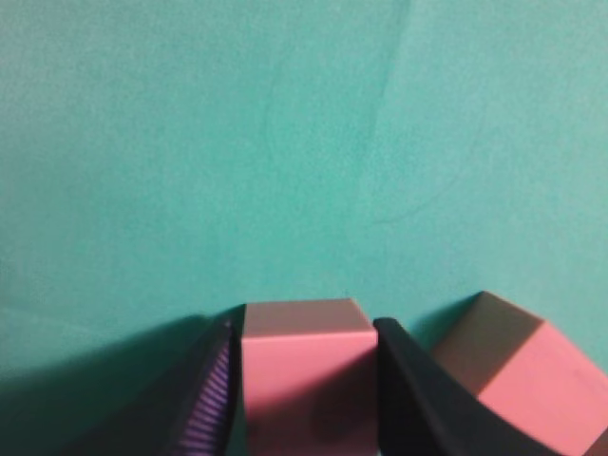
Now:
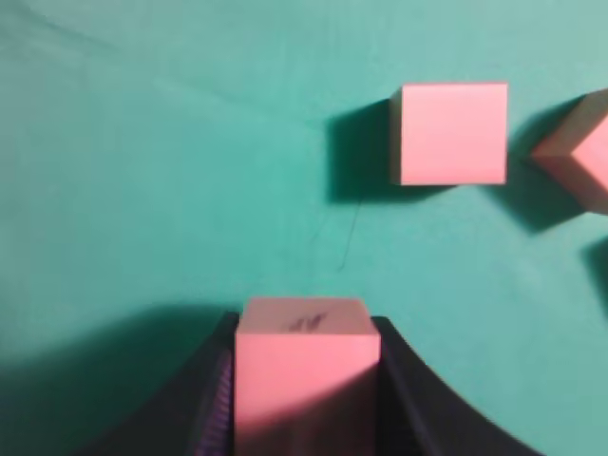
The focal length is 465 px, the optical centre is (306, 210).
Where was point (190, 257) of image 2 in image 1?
out of view
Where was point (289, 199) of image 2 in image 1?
hidden
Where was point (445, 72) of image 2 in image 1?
[313, 269]
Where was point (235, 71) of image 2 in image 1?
[39, 274]
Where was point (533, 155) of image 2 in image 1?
hidden
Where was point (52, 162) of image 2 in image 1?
out of view
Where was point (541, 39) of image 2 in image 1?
[424, 228]
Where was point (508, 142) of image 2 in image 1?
hidden
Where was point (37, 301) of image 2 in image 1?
out of view
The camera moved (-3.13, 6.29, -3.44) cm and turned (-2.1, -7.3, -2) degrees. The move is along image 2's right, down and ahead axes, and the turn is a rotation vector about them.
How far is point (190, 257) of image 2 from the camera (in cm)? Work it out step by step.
Same point in image 1: out of view, so can't triangulate
Depth by eye ~ 18.1 cm
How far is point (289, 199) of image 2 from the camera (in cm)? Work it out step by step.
Same point in image 1: hidden, so can't triangulate
Depth by eye ~ 17.7 cm
